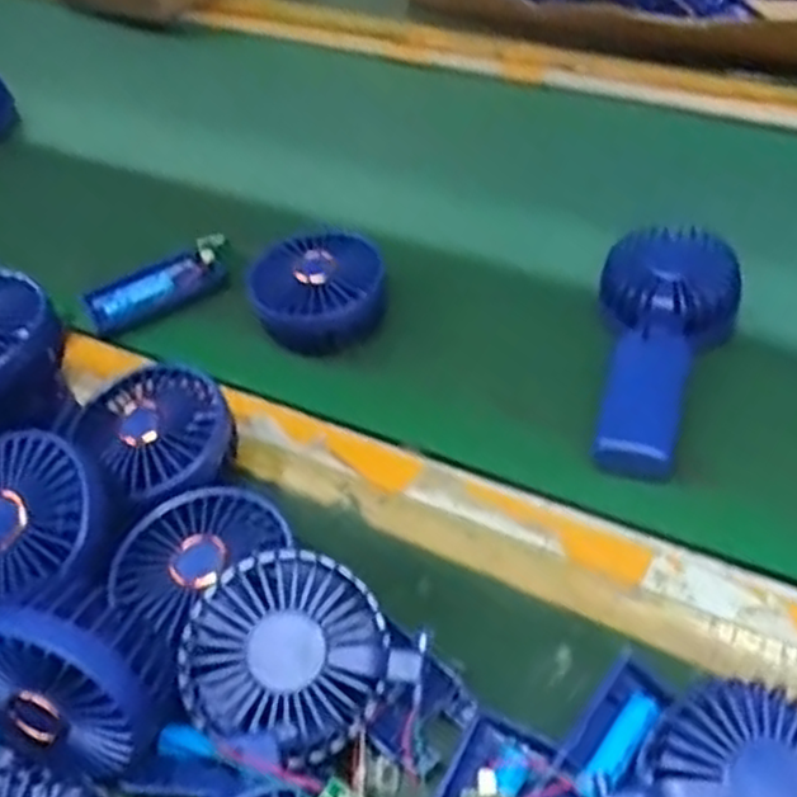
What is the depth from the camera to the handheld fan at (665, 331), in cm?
52.3
